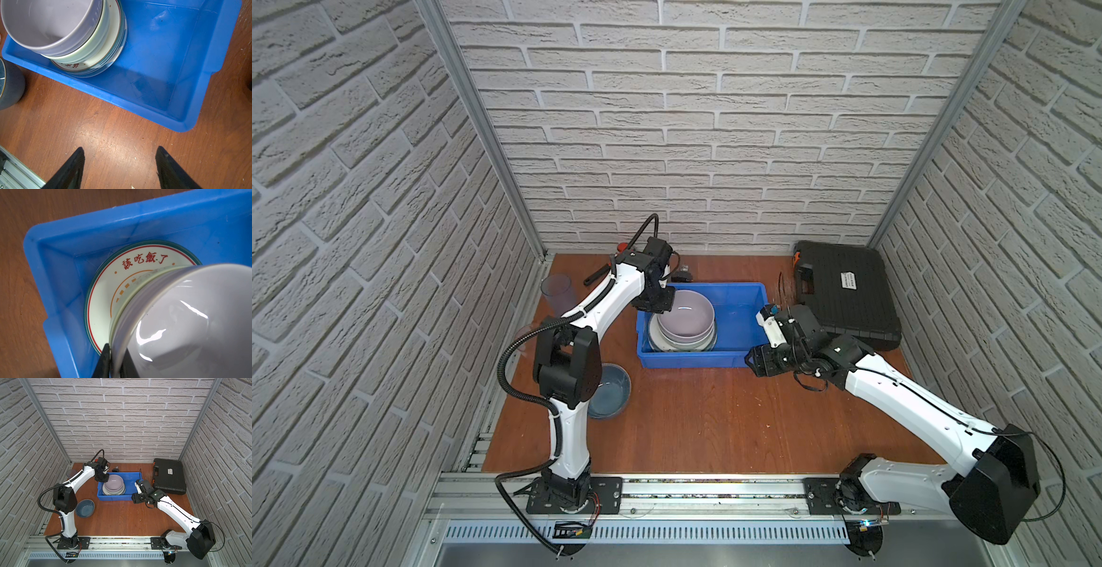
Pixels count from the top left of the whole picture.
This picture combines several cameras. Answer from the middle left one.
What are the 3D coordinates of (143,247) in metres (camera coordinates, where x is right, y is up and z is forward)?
(0.024, 0.047, 0.154)

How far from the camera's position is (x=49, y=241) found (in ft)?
0.30

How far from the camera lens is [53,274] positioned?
102 mm

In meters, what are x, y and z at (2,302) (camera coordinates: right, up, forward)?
(-0.225, -0.033, 0.170)

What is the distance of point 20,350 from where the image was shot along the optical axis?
185 mm

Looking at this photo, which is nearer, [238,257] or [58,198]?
[58,198]

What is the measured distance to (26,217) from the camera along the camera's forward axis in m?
0.16

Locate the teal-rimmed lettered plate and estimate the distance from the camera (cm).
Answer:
(102,293), 15.7 cm

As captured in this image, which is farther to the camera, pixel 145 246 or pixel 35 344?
pixel 35 344

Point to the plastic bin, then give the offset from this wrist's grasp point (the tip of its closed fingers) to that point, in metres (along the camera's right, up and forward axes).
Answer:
(37,259), offset (-0.069, 0.075, -0.003)

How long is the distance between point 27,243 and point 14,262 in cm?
13.4

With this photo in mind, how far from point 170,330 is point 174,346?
0.02 m

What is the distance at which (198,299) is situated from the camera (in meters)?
0.12

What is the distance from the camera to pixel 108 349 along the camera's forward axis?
0.266 feet

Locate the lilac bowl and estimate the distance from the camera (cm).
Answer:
(196,320), 13.3 cm

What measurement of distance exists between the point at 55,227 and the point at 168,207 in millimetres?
102

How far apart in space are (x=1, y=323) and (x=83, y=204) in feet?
0.82

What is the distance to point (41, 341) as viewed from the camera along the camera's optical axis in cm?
19.0

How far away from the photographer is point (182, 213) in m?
0.12

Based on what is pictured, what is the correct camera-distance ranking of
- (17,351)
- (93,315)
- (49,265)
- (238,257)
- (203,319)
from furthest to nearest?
(238,257)
(17,351)
(93,315)
(203,319)
(49,265)
